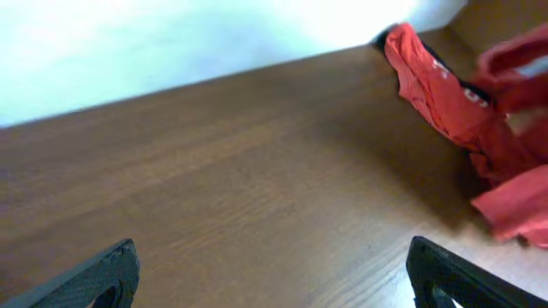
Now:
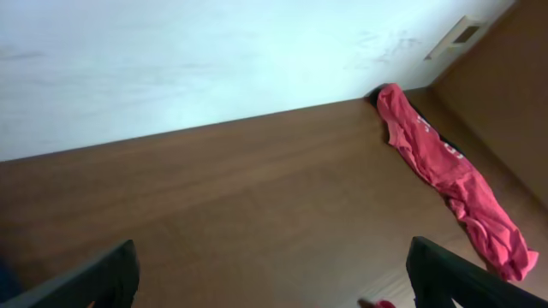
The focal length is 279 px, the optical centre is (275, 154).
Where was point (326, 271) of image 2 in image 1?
[325, 244]
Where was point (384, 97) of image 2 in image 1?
[392, 40]
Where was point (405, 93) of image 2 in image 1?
[419, 35]
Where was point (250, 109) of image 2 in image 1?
[232, 63]
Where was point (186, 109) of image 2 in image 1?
[150, 67]
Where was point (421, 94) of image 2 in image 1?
[439, 35]
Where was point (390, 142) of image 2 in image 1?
[401, 93]
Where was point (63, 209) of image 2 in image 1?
[13, 192]
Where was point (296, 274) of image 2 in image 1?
[290, 249]
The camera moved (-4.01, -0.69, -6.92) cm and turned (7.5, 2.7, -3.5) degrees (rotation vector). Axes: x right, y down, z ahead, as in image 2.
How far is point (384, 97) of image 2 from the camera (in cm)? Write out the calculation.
Match in image 1: (392, 40)
Lens distortion: small
With the camera's turn undone = (392, 40) rotated by (-7.5, -2.7, 3.5) degrees = (378, 89)
Parallax in y = 89 - 97 = -8 px, too small to triangulate
Estimated depth ≈ 75.7 cm
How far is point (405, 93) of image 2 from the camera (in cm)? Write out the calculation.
Match in image 1: (419, 35)
Lens distortion: small
With the camera's turn undone = (419, 35) rotated by (-7.5, -2.7, 3.5) degrees = (402, 86)
Parallax in y = 86 - 93 = -7 px, too small to triangulate
Estimated depth ≈ 88.8 cm
